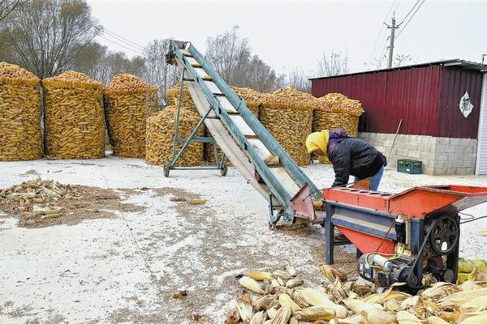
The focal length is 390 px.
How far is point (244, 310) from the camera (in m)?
2.896
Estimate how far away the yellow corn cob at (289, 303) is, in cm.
289.9
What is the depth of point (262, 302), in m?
2.973
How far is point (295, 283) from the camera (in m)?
3.414
